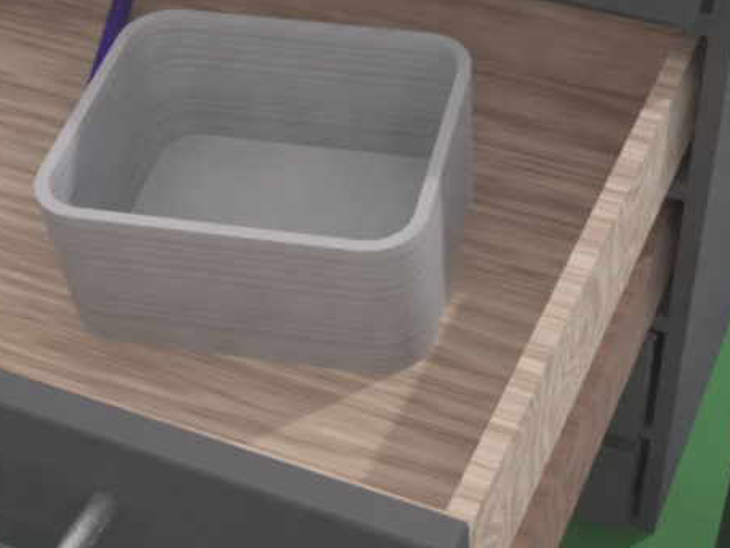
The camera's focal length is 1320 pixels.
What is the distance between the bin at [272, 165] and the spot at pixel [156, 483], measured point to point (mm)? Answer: roughly 197 millimeters
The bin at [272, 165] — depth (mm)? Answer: roughly 542 millimeters
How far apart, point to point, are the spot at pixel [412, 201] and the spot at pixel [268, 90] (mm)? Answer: roughly 73 millimeters
